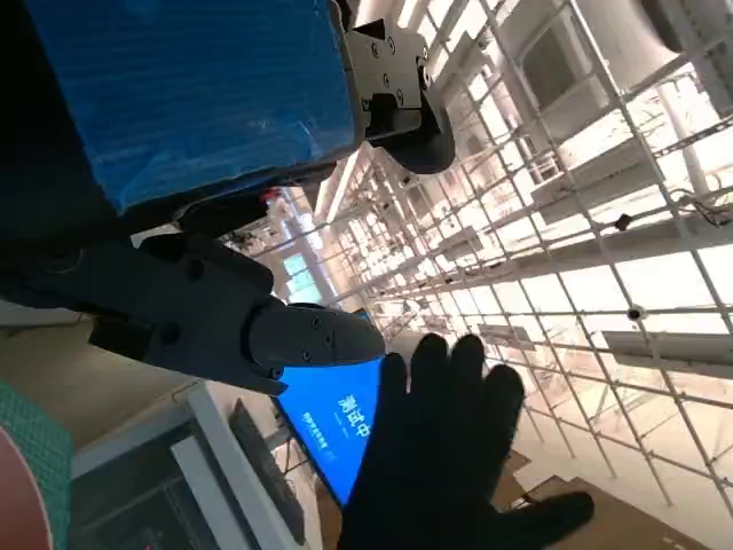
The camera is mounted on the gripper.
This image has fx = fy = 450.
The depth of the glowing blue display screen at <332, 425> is 49.3 in.
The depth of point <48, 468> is 18.6 in.
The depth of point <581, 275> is 147.3 in.
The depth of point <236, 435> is 42.9 in.
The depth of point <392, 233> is 235.3 in.
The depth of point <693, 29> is 80.6 in.
